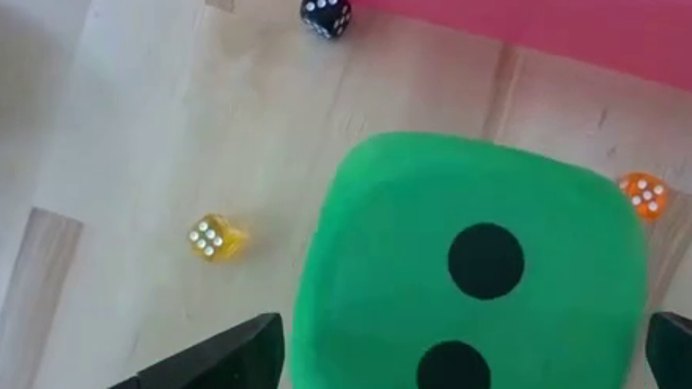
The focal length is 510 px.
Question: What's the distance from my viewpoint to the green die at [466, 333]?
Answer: 4.3 inches

